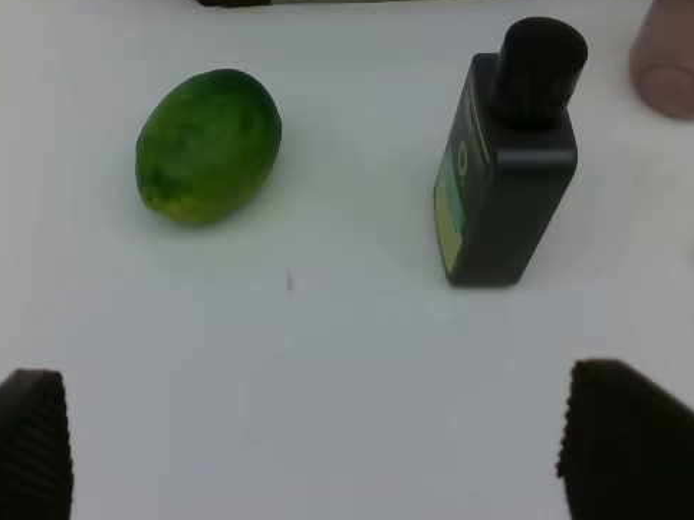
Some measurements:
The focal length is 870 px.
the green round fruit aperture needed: 2.4 inches
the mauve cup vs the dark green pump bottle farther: the mauve cup
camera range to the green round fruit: 15.4 inches
